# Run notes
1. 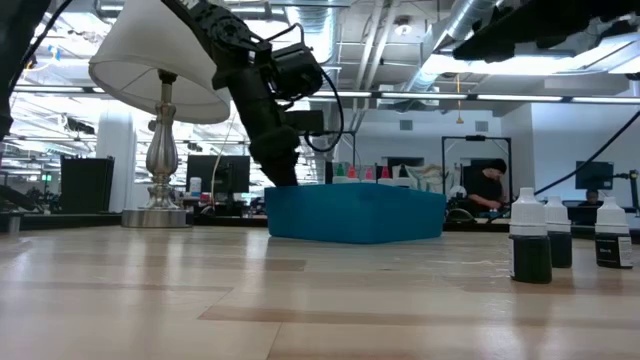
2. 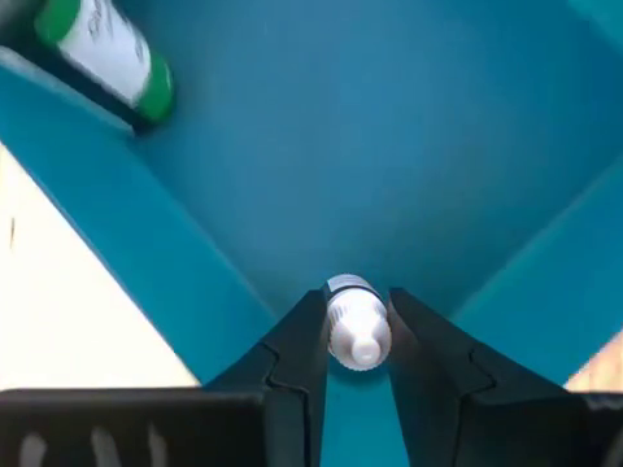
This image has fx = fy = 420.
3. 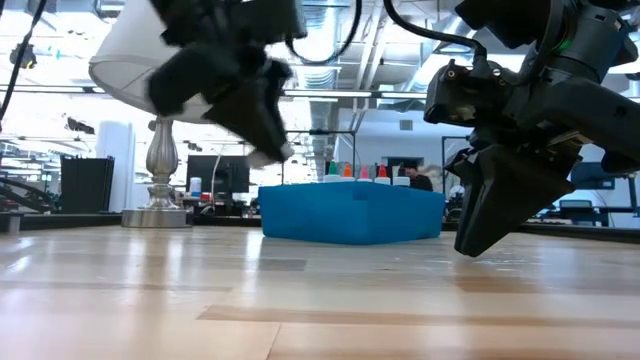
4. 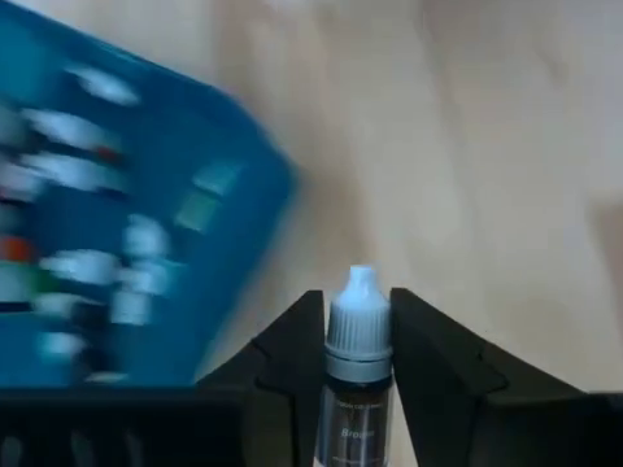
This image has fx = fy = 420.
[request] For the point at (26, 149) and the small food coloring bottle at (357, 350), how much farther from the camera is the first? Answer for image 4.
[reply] Estimated 0.197 meters.
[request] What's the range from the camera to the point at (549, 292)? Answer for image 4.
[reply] I'd say 0.162 meters.
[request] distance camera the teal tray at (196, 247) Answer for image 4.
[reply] Looks like 0.169 meters.
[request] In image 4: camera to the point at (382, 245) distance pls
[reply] Somewhere near 0.193 meters.
